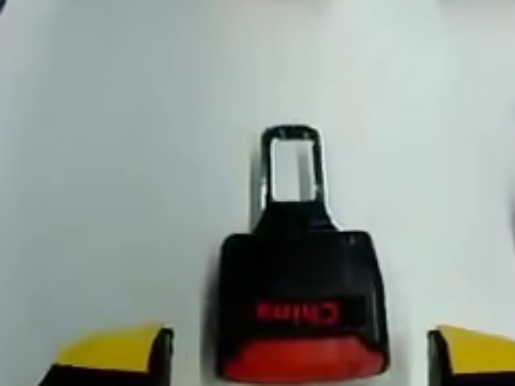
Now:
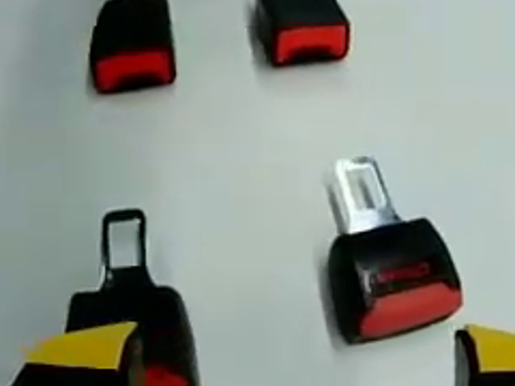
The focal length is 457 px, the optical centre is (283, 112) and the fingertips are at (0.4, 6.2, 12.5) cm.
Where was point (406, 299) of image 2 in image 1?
out of view
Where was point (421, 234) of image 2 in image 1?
out of view
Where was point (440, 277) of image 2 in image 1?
out of view
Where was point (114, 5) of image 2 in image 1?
out of view
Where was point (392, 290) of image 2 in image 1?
out of view
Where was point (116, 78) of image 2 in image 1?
out of view
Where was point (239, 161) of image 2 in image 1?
[422, 82]
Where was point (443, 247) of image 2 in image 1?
out of view
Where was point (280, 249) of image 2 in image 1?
[472, 192]
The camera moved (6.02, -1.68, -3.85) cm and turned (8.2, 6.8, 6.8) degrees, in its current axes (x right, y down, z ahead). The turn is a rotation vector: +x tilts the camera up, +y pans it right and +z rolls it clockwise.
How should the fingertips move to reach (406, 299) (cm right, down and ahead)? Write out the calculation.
Match in image 1: out of view, so can't triangulate
Estimated depth ≈ 16.3 cm
Right of the camera ≈ 4.8 cm
Down from the camera ≈ 7.3 cm
Offset = (right, down, depth) − fingertips = (4.8, 7.3, 16.3) − (0.4, 6.2, 12.5) = (4.4, 1.1, 3.8) cm
Between the fingers? no
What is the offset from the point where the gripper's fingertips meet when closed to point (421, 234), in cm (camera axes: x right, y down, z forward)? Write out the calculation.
Match in image 1: out of view, so can't triangulate
Estimated depth ≈ 18.2 cm
Right of the camera ≈ 5.8 cm
Down from the camera ≈ 5.2 cm
Offset = (right, down, depth) − fingertips = (5.8, 5.2, 18.2) − (0.4, 6.2, 12.5) = (5.4, -1.0, 5.7) cm
Between the fingers? no
